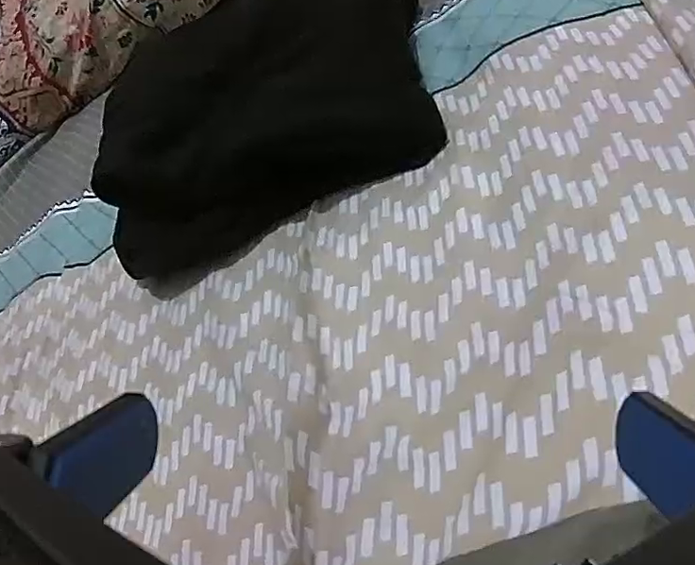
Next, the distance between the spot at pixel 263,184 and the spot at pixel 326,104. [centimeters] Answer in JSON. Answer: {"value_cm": 5.5}
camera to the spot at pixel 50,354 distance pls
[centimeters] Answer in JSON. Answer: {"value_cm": 43.4}
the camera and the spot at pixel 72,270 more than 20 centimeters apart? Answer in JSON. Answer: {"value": true}
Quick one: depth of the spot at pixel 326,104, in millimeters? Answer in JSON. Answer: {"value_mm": 354}
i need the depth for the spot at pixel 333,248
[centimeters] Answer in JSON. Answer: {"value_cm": 35.3}
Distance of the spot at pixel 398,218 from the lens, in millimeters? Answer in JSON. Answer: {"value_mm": 339}
